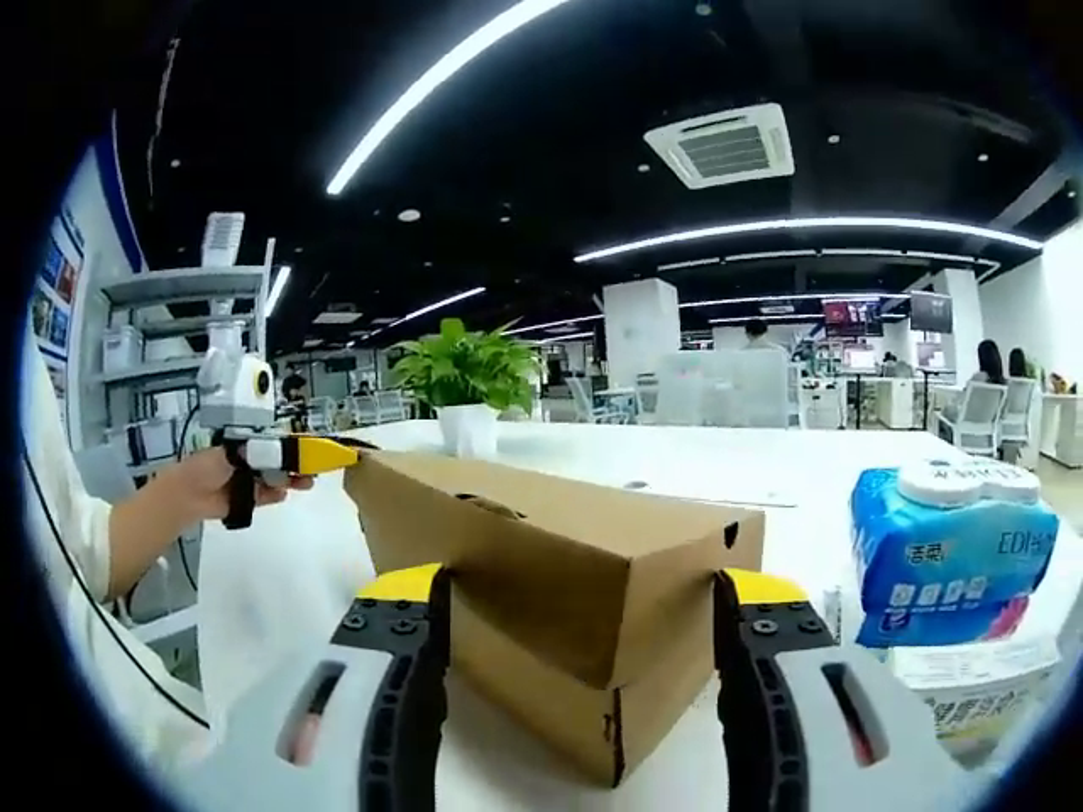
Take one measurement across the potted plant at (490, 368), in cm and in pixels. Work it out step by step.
Physical size: about 26.6 cm
Edge pixels: (434, 408), (525, 344)
Apparent size = sqrt((525 - 434)^2 + (408 - 344)^2) = 111 px
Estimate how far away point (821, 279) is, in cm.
441.2
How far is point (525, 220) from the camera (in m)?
3.383
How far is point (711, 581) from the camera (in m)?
0.107
